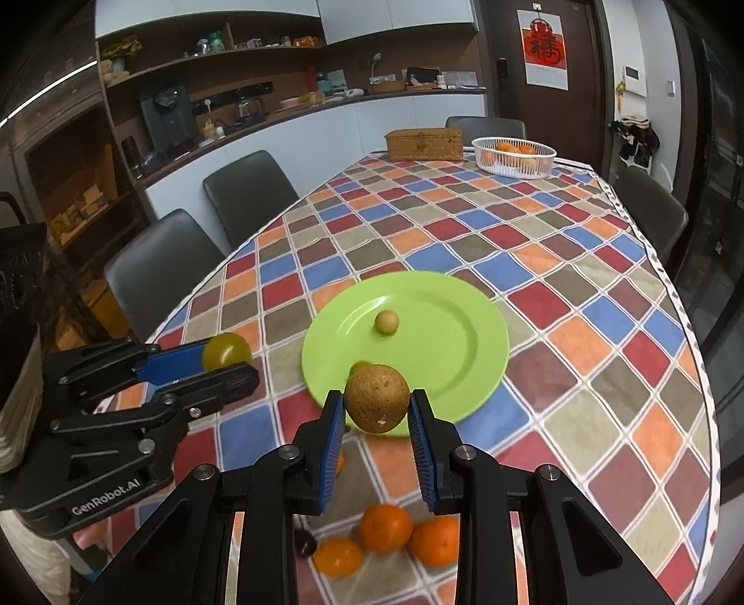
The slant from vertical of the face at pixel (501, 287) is 90 deg.
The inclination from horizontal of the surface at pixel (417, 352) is 0 deg.
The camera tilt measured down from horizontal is 41 deg.
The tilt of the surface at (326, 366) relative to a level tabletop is 21 deg.
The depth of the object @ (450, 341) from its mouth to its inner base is 1.5 centimetres.
